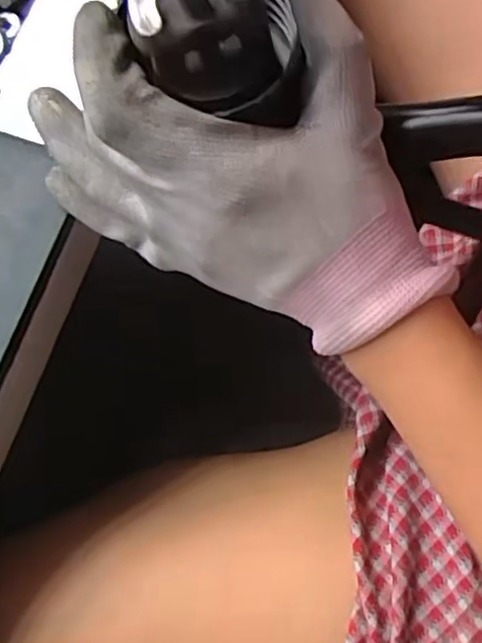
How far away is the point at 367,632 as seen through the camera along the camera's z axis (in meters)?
0.298

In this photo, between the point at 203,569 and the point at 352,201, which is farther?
the point at 203,569

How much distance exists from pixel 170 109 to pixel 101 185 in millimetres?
52

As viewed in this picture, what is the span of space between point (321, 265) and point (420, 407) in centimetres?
6.5

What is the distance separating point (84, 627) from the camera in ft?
0.976

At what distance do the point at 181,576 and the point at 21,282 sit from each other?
15.3 centimetres

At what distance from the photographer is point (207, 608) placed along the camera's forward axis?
30.6 cm

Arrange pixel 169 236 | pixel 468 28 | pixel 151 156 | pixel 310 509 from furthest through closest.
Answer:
pixel 468 28, pixel 310 509, pixel 169 236, pixel 151 156

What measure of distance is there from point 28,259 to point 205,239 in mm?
85

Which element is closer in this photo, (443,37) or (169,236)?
(169,236)

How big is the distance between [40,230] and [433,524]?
0.740 ft

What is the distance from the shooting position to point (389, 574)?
30.7cm

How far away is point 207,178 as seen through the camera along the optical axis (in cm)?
21.2

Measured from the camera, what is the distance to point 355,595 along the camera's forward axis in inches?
12.13

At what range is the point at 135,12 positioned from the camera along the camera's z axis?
0.205 metres

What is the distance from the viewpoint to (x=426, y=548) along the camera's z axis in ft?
1.028

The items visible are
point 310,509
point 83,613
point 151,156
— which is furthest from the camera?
point 310,509

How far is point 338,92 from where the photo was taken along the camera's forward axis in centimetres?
21.7

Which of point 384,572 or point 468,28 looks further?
point 468,28

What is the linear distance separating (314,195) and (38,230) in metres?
0.121

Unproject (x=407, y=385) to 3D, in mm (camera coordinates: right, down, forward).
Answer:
(62, 24, 238)

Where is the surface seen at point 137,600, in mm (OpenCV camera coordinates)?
(-46, 126, 304)

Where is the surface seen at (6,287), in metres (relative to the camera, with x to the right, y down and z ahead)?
(-0.093, -0.014, 0.273)
